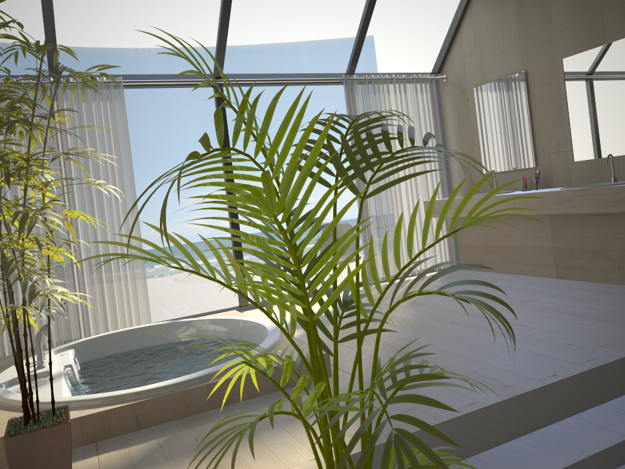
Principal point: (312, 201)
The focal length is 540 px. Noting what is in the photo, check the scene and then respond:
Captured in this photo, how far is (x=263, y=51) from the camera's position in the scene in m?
15.6

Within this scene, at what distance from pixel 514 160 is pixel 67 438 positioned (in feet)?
14.4

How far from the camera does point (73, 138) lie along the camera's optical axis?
424 centimetres

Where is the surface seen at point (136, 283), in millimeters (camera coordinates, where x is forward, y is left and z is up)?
(4372, 1425, -660)

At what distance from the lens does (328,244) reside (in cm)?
497

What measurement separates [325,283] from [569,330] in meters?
2.60

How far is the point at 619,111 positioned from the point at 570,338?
207cm

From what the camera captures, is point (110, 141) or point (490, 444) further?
point (110, 141)

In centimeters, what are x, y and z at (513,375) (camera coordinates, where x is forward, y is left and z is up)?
(252, -94, -81)

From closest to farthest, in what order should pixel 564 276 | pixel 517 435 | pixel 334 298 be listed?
pixel 334 298 < pixel 517 435 < pixel 564 276

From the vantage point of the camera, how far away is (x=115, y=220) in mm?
4376

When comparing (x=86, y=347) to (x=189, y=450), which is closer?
(x=189, y=450)

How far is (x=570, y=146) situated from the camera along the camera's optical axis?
454cm

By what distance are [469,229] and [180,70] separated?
451 inches

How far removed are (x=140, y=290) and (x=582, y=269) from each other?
3618 mm

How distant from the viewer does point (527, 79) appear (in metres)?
4.86

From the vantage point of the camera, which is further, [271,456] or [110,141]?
[110,141]

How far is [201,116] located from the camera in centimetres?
1509

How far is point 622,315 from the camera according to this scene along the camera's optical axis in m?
3.30

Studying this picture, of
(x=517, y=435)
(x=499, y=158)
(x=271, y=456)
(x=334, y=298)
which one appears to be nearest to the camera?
(x=334, y=298)

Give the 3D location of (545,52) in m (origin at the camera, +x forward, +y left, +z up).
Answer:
(4.65, -2.01, 1.28)

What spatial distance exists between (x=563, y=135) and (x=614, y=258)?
3.63 ft

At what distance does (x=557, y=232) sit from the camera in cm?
459
